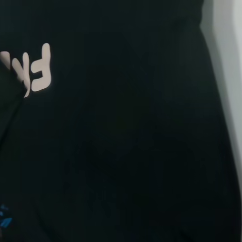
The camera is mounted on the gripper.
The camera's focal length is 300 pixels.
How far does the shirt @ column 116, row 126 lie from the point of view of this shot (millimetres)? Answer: 251 mm
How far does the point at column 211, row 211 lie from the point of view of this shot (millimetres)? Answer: 196 mm
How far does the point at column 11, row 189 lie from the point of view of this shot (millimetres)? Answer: 334 mm
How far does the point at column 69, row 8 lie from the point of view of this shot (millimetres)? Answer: 303 mm
